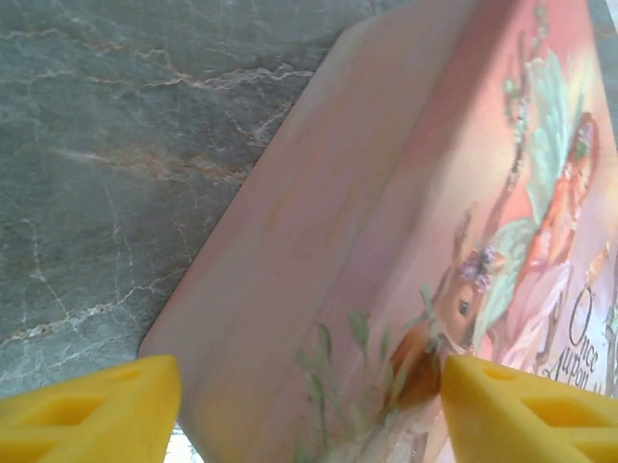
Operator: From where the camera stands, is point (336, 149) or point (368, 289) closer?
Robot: Point (368, 289)
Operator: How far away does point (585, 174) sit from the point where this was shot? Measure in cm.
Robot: About 14.0 cm
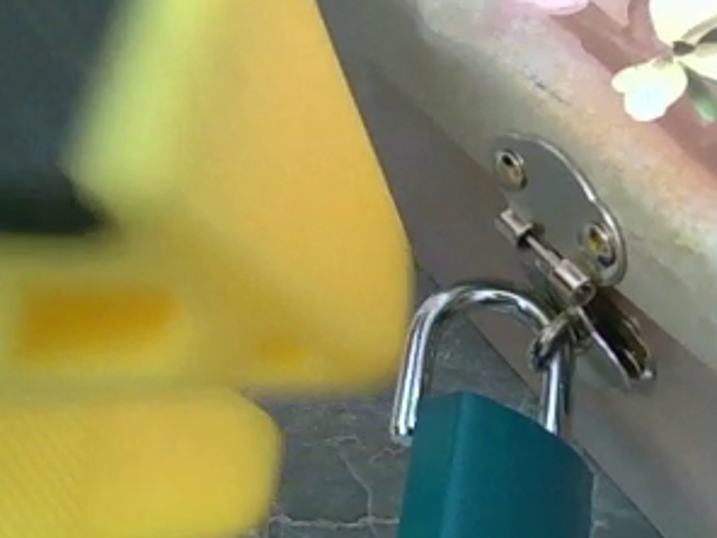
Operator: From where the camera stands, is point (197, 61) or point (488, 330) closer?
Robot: Point (197, 61)
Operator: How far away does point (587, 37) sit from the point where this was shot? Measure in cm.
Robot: About 10.6 cm
